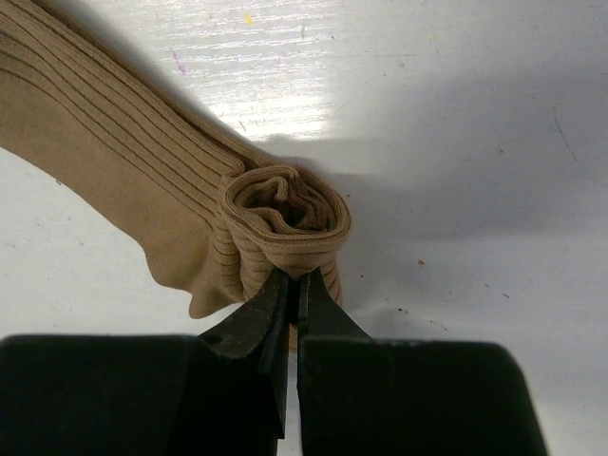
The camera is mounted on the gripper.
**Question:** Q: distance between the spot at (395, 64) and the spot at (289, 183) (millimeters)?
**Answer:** 56

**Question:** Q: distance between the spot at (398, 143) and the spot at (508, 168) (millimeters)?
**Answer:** 39

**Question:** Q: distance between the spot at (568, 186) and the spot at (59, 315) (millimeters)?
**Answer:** 304

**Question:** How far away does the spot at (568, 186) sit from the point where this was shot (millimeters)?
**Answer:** 127

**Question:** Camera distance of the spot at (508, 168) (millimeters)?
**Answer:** 128

